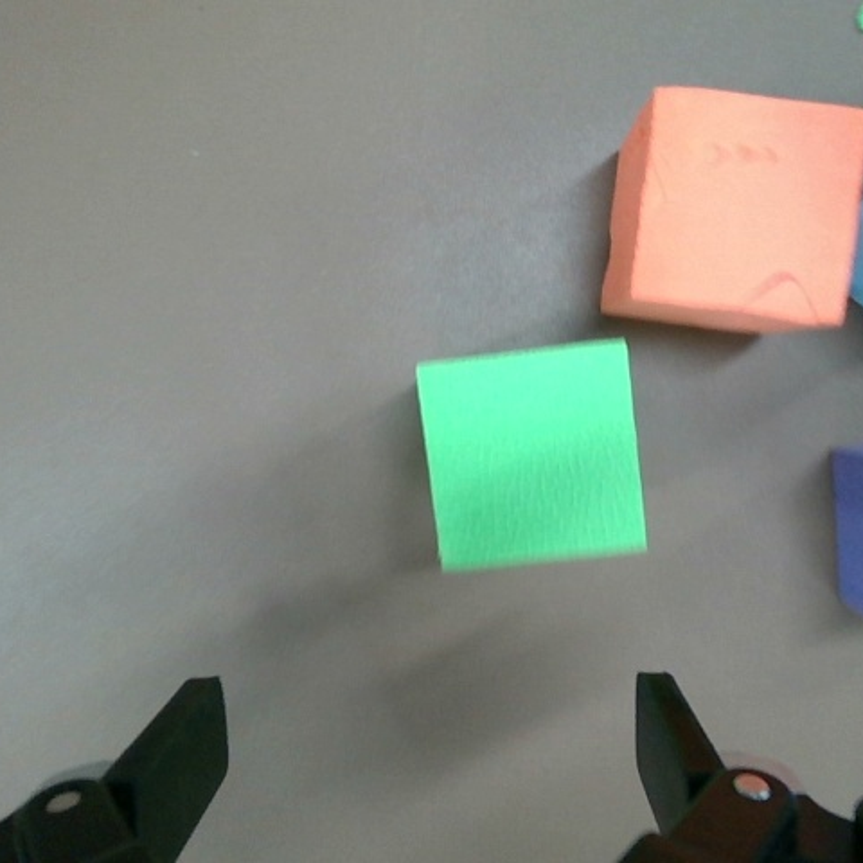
Query: Does moving the green block seen at (x=531, y=430) rightward, as the camera sees it, eat into the gap between it and the orange block seen at (x=738, y=184)?
Result: yes
Query: Seen from the camera, does reaching the orange block seen at (x=738, y=184) from its right put the hand between the green block seen at (x=531, y=430) and the orange block seen at (x=738, y=184)?
Result: no
